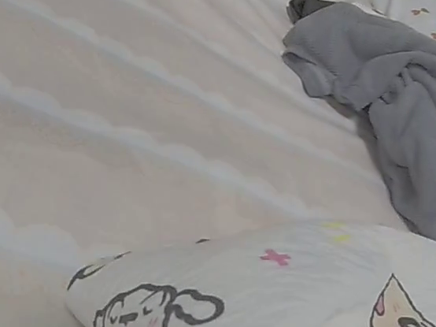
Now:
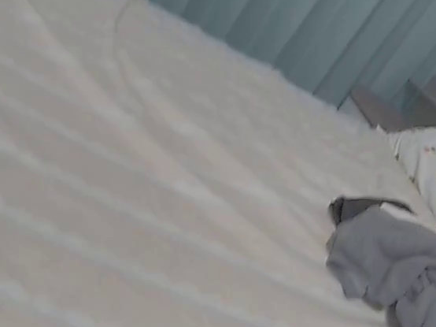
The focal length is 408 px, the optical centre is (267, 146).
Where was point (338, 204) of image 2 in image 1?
[298, 1]
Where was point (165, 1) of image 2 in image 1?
out of view
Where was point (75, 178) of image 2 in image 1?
out of view
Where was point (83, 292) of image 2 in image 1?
out of view
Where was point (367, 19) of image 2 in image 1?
out of view
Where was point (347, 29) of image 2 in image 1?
out of view
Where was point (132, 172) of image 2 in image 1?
out of view
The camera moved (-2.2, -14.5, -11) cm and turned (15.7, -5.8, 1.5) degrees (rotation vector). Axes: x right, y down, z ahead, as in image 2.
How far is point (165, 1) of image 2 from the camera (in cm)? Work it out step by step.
In image 1: out of view, so can't triangulate
Depth by eye: about 136.6 cm
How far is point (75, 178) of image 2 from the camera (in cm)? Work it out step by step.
In image 1: out of view, so can't triangulate
Depth by eye: about 41.9 cm
